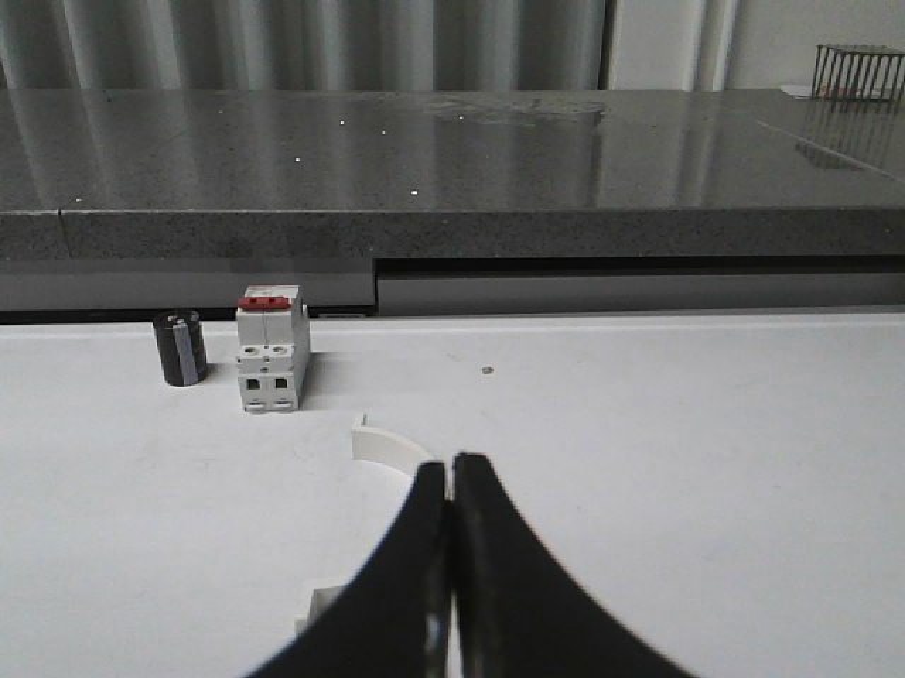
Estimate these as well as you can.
Which way must the camera pan, right or left, for the white breaker to arrive at the middle of the frame?
[1] left
[2] right
Answer: 1
If this photo were printed as a transparency, would the white breaker appear on the left or right when viewed face-up?
[1] left
[2] right
Answer: 1
